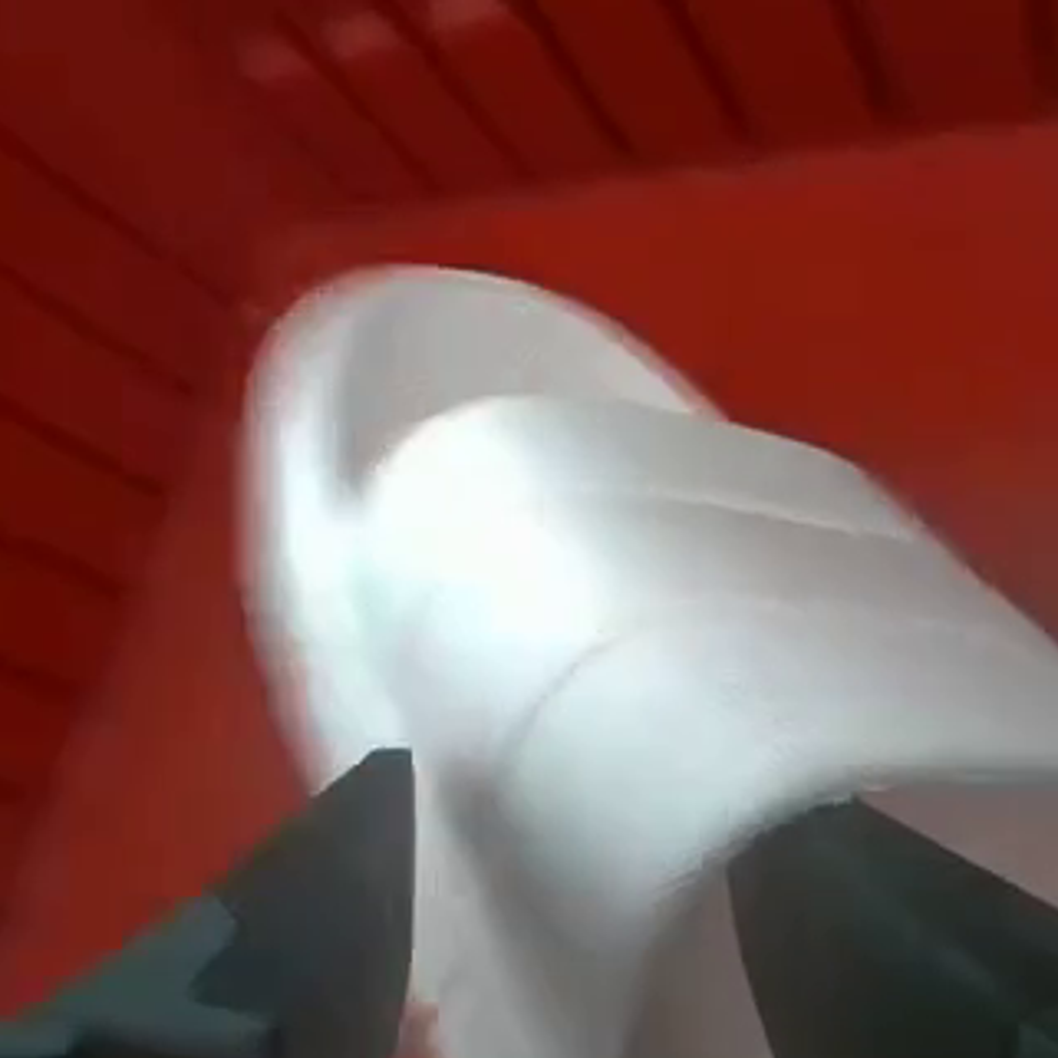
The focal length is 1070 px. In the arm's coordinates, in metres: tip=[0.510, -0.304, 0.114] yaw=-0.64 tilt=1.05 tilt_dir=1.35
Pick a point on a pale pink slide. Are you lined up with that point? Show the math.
Pale pink slide: at (706, 743)
Spot straight below the gripper: (588, 781)
Error right in the picture ≈ 0.014 m
Error up in the picture ≈ -0.001 m
Picture right, in the arm's axes = (cos(yaw), sin(yaw)) = (cos(-0.64), sin(-0.64)) = (0.802, -0.597)
Picture up, in the arm's axes = (-sin(yaw), cos(yaw)) = (0.597, 0.802)
Move = error right × picture right + error up × picture up = 0.014 × (0.802, -0.597) + (-0.001) × (0.597, 0.802) = (0.011, -0.009) m
Goal = tip + move = (0.510, -0.304) + (0.011, -0.009) = (0.521, -0.313) m
Length of the move = √(0.011² + (-0.009)²) = 0.014 m
Lined up (within 0.02 m)? 0.014 < 0.02, so yes
